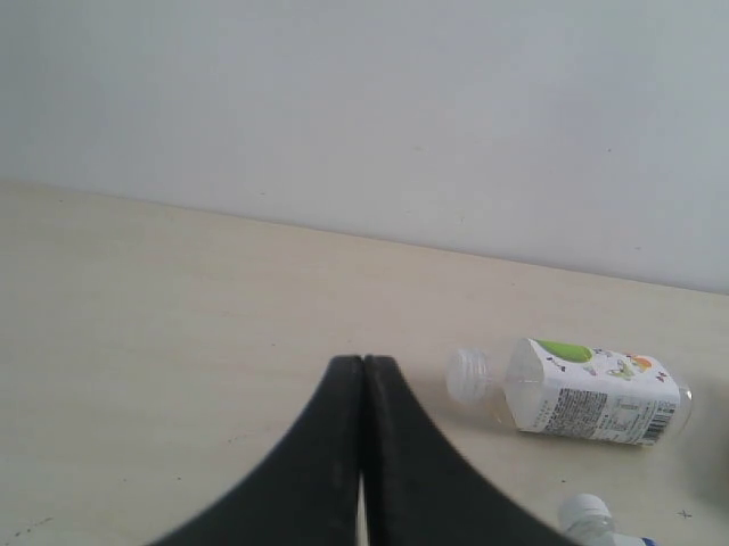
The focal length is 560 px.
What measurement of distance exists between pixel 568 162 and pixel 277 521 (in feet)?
2.271

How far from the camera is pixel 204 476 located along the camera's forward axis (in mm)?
346

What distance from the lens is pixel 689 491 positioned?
42.0cm

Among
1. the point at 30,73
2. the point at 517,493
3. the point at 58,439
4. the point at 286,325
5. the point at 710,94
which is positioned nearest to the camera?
the point at 58,439

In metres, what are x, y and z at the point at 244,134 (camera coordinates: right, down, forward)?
(-0.135, -0.129, 0.642)

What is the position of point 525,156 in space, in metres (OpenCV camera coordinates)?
(0.197, -0.110, 0.680)

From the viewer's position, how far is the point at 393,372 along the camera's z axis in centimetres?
10.8

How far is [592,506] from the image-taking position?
0.358 meters

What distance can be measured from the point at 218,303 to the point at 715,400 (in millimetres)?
477

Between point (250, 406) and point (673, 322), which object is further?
point (673, 322)

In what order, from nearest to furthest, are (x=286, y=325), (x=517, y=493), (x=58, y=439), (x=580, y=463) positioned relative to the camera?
(x=58, y=439), (x=517, y=493), (x=580, y=463), (x=286, y=325)

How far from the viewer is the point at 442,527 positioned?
0.201 ft

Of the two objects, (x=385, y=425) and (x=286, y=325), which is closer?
(x=385, y=425)

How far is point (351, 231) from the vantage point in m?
0.713

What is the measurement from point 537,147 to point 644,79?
13.5cm

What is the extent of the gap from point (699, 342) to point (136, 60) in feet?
2.261

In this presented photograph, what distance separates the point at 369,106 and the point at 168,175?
24.9 centimetres

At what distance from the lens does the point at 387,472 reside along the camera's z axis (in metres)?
0.075

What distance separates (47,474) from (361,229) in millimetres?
454

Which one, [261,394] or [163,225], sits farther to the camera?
[163,225]

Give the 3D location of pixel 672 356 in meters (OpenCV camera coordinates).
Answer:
(0.327, 0.115, 0.597)

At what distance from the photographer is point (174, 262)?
0.560 m

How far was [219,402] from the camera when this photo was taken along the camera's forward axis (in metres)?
0.403
